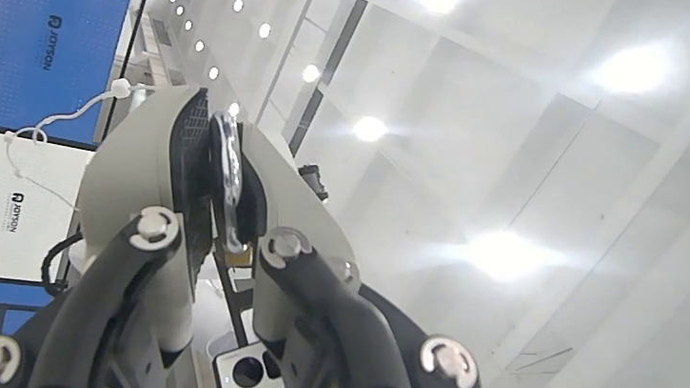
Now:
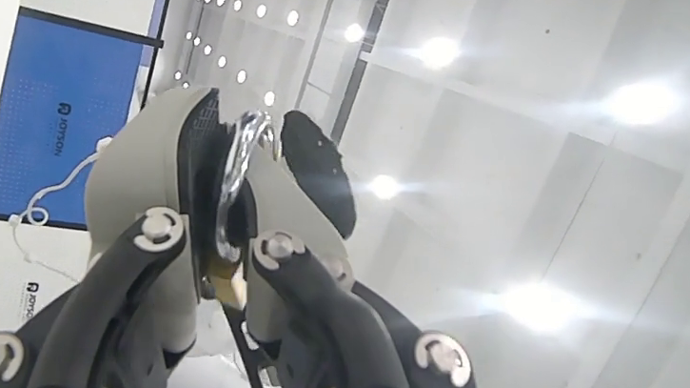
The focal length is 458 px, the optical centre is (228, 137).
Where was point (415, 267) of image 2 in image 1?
[389, 208]
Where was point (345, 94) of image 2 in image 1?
[341, 33]
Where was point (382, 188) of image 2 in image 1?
[366, 130]
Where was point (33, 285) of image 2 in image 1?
[18, 196]
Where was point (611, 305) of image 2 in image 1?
[569, 260]
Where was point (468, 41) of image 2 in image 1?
out of view
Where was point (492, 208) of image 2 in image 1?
[471, 159]
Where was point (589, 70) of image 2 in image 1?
[588, 31]
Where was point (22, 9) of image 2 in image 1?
out of view
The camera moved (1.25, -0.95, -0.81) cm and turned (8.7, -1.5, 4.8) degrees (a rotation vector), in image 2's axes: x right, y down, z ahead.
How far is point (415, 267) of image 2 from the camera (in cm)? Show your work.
In image 1: (389, 208)
Lens distortion: small
With the camera's turn undone = (389, 208) rotated by (-8.7, 1.5, -4.8) degrees = (417, 267)
Shift in x = 417 - 415 = 2 px, too small to triangulate
Depth by eye ≈ 816.9 cm
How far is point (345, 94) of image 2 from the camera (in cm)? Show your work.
In image 1: (341, 33)
Lens distortion: small
With the camera's turn undone = (341, 33) rotated by (-8.7, 1.5, -4.8) degrees = (345, 94)
Shift in x = 345 - 345 = 0 px, too small to triangulate
Depth by eye ≈ 1045.1 cm
